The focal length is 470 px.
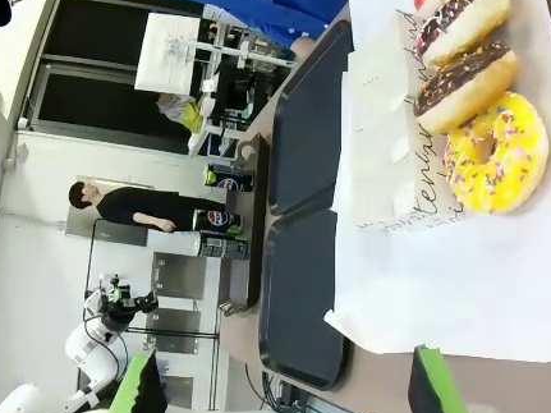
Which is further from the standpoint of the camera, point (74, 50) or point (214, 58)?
point (74, 50)

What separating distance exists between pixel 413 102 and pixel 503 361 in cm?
21.3

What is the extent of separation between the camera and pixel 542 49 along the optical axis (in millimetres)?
270

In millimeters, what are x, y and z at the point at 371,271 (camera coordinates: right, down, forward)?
(94, 63, 447)

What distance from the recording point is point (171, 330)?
3368 millimetres

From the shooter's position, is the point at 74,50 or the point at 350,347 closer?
the point at 350,347

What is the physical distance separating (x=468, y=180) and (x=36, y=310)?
3465mm

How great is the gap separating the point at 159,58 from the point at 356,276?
2.17 metres

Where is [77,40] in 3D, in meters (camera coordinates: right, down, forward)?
(-1.557, -1.336, 3.321)

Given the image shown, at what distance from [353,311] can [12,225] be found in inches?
131.97

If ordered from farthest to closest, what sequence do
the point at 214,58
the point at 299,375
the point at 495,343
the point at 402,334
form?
1. the point at 214,58
2. the point at 299,375
3. the point at 402,334
4. the point at 495,343

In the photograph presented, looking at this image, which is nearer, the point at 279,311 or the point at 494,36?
the point at 494,36

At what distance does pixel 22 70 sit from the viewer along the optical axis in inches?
114.45

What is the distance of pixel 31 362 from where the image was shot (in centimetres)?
303.5

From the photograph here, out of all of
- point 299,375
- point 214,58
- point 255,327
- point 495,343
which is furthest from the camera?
point 214,58

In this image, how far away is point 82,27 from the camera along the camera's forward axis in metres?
3.33

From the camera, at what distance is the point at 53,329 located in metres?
3.11

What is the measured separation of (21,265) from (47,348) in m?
0.65

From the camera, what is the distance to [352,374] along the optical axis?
20.37 inches

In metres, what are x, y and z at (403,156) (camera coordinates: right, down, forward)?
(0.100, -0.039, 0.354)

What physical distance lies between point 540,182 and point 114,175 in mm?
3384

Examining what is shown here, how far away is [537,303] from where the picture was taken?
25.9cm

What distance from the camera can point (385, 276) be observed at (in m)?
0.43
